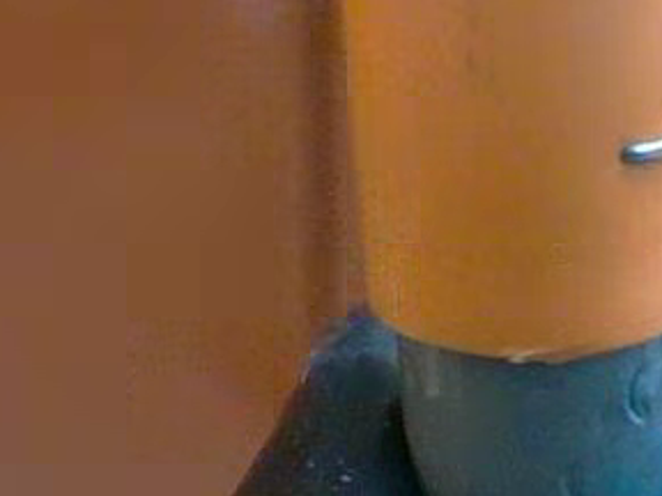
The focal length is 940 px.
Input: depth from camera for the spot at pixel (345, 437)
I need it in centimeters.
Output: 6.8 centimeters
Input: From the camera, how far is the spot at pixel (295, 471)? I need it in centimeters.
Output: 6.7 centimeters
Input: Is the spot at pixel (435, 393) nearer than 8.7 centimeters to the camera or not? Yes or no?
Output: yes
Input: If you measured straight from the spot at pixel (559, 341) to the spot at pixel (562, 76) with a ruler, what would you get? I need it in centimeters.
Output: 1.6 centimeters
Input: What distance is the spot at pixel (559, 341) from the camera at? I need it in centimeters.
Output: 5.7 centimeters
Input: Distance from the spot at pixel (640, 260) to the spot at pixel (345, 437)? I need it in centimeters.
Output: 2.5 centimeters
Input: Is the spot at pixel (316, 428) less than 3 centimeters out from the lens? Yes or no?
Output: no
